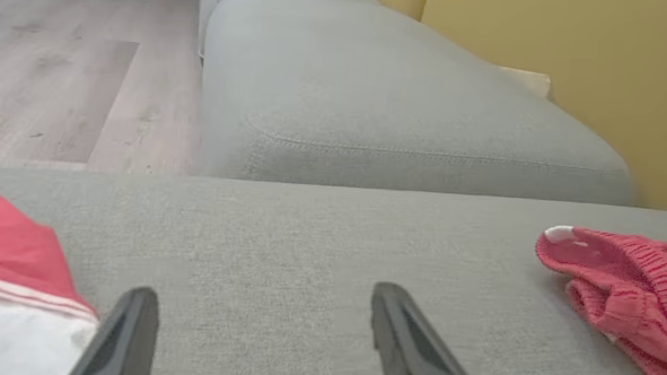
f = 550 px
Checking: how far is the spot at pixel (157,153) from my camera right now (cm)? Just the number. 138
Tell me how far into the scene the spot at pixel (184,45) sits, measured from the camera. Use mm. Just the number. 2425
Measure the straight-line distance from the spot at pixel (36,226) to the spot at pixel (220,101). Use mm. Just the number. 610
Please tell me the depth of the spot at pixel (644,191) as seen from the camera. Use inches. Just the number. 33
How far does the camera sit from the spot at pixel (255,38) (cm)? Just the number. 102
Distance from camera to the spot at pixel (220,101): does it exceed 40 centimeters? Yes
